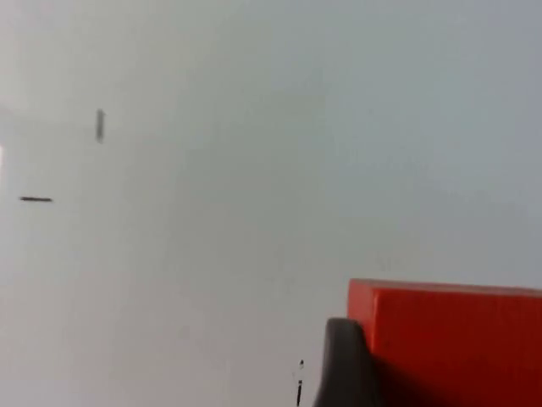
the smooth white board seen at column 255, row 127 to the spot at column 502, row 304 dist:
14.9 cm
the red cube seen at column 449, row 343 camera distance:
11.1 cm
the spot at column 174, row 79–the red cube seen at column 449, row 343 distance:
17.8 cm
